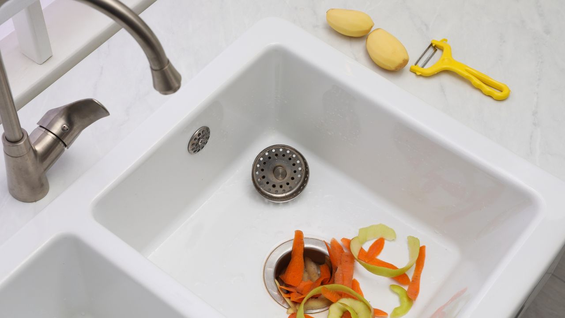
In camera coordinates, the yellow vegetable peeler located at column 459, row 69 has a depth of 4 ft.
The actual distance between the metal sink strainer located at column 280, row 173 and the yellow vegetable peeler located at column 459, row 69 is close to 1 ft.
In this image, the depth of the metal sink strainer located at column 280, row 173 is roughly 4 ft.
